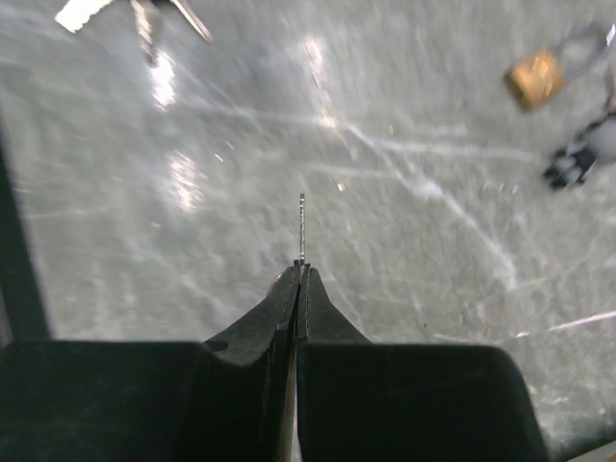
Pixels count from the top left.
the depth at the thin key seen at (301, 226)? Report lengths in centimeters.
Estimated at 24.8cm.

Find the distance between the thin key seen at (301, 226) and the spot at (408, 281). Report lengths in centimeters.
About 8.1cm.

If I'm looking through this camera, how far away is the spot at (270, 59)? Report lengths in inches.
About 9.5in.

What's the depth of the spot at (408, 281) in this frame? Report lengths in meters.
Looks like 0.256m.

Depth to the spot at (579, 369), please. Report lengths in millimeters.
It's roughly 267mm from the lens.

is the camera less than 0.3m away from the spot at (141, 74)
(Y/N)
Y.

